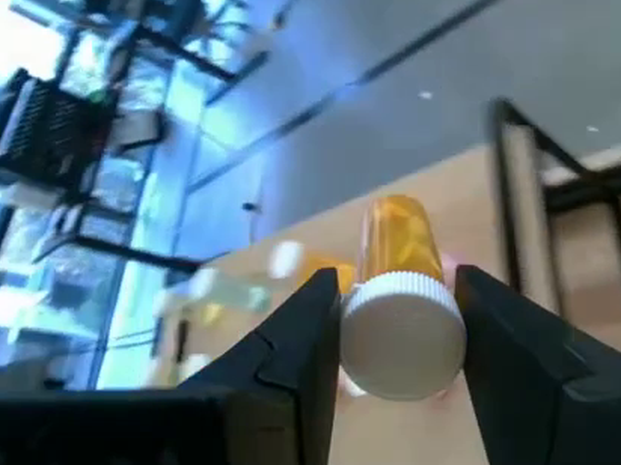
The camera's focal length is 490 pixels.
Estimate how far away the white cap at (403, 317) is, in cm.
10.0
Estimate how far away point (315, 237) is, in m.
0.413
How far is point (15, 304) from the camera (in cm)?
317.9
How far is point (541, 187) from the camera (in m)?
0.285
